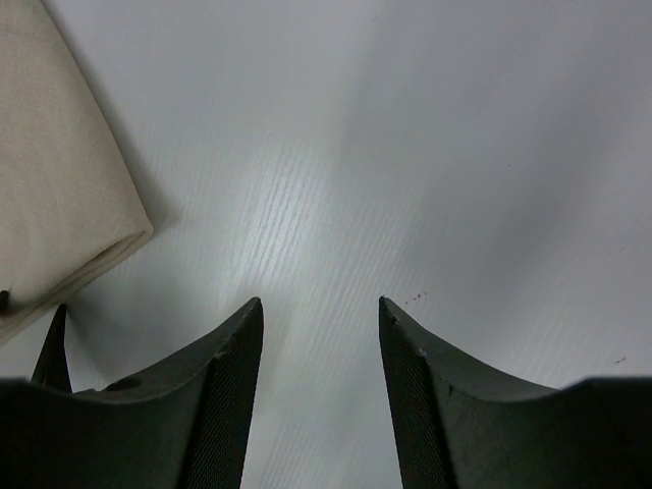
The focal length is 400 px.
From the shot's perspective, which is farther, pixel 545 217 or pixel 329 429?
pixel 329 429

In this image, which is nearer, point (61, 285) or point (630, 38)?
point (630, 38)

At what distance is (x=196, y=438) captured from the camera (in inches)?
2.71

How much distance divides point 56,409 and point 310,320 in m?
0.209

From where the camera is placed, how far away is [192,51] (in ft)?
0.780

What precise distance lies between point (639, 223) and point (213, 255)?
0.232 metres

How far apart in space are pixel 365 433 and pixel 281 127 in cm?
19.3

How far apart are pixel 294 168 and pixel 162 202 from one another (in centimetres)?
9.7

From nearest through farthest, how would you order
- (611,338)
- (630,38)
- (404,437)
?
1. (404,437)
2. (630,38)
3. (611,338)

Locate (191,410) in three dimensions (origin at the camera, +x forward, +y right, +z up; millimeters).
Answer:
(67, -22, -28)

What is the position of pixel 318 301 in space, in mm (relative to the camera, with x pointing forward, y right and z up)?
(241, -3, -33)

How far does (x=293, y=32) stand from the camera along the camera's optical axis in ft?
0.714

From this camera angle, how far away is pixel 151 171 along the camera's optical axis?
26.1 centimetres

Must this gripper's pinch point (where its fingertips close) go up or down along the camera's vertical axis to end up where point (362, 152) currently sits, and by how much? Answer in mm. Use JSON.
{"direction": "up", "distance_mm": 72}

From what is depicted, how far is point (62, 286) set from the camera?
295mm

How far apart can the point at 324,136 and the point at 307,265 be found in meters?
0.076

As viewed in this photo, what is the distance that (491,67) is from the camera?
0.630 ft

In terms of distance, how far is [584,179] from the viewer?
188mm

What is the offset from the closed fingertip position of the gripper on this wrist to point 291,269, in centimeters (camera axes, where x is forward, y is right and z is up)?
(9.4, -1.8, 0.6)

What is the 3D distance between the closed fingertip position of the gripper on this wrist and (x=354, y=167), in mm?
98

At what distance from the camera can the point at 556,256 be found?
0.648ft

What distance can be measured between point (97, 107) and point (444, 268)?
0.244 metres

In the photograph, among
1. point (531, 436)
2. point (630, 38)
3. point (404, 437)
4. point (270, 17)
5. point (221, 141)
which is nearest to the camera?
point (531, 436)

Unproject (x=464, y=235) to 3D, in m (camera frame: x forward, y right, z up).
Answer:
(0.209, 0.074, 0.005)

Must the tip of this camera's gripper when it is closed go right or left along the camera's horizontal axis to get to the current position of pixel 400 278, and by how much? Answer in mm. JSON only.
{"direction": "right", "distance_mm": 45}

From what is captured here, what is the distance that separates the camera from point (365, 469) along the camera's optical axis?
25.2 centimetres

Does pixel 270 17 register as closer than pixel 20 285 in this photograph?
Yes
